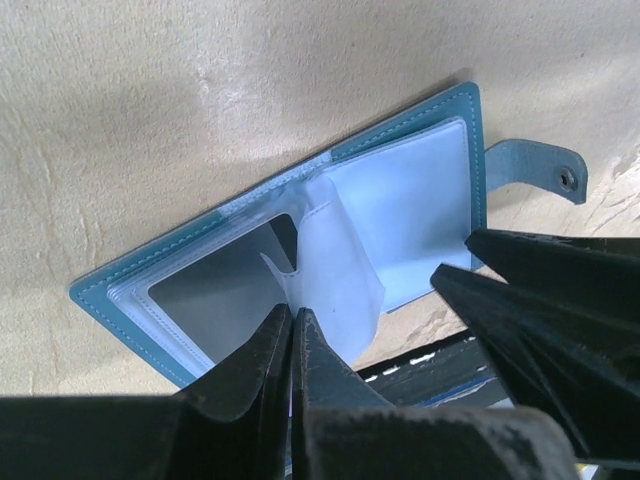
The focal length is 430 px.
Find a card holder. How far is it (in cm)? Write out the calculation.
Location: (333, 240)
Edge pixels: (144, 357), (547, 145)
Apparent size = sqrt((547 - 144)^2 + (357 - 145)^2) = 455 px
True size ≈ 18.3 cm
Depth = focal length * true size / apparent size = 430 * 18.3 / 455 = 17.3 cm
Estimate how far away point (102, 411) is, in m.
0.032
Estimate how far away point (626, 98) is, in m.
0.200
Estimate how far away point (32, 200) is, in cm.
12.1
